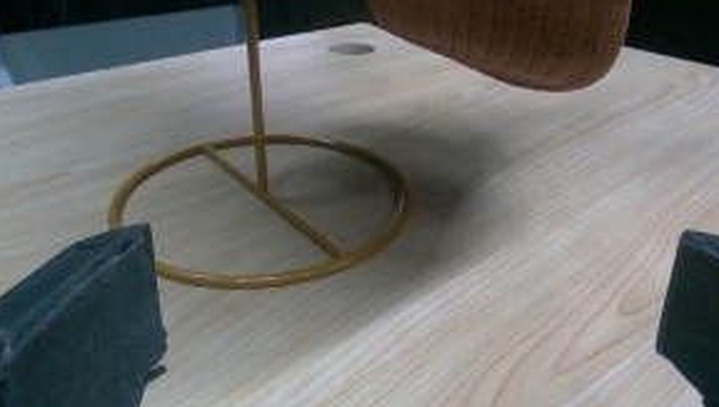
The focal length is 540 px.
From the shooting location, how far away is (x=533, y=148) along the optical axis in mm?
369

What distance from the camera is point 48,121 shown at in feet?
1.315

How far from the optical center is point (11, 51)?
151.8 cm

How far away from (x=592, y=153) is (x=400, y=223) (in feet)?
0.538

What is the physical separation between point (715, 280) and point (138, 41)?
6.162 feet

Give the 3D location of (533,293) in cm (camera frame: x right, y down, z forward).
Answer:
(7.6, 3.9, 23.5)

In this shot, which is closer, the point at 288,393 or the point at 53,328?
the point at 53,328

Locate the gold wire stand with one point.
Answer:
[263,196]

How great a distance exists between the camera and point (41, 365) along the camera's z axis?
62 mm

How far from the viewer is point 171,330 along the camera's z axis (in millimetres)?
212

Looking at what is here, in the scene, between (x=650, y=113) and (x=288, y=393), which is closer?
(x=288, y=393)

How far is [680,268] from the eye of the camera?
0.296ft

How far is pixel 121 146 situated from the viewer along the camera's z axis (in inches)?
14.30

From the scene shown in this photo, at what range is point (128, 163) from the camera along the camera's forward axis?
34.1 centimetres

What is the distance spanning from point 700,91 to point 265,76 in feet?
1.276

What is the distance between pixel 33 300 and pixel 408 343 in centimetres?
15.9

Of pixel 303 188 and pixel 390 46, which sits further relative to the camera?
pixel 390 46

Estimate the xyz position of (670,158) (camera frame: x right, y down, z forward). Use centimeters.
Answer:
(20.6, -3.0, 35.9)
